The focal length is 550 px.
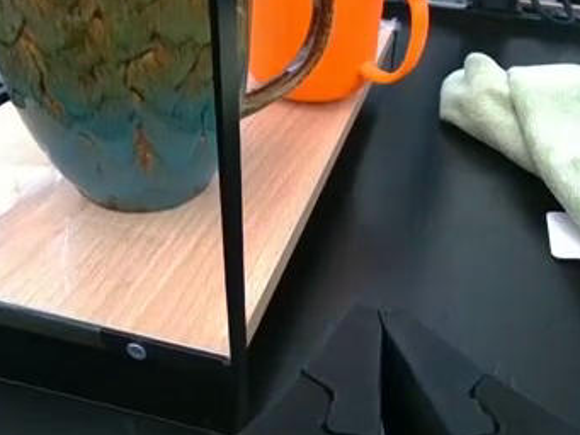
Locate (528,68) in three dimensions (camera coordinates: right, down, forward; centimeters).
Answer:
(18.0, -11.2, 40.6)

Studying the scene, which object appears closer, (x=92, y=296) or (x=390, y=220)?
(x=92, y=296)

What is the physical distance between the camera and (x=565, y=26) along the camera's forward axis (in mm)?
640

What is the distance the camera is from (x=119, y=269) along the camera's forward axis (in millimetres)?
218

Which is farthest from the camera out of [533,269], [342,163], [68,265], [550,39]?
[550,39]

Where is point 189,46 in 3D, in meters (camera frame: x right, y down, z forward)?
(-0.034, -0.059, 0.195)

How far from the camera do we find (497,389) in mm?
67

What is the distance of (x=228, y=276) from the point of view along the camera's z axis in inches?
6.37

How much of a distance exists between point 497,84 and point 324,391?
385mm

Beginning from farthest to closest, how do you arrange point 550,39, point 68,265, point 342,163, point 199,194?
1. point 550,39
2. point 342,163
3. point 199,194
4. point 68,265

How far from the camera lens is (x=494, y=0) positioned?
2.152ft

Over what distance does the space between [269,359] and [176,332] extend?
6.1cm

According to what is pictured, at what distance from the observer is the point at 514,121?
1.243 ft

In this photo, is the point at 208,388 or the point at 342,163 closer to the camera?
the point at 208,388

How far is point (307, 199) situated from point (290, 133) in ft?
0.22

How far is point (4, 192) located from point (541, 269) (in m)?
0.27

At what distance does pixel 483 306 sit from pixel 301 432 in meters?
0.23

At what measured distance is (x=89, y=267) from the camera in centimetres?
21.9

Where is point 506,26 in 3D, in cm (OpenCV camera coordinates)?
(25.8, -22.8, 64.6)

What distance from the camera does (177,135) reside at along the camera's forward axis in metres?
0.22

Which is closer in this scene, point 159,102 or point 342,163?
point 159,102

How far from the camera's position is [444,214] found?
33.2cm
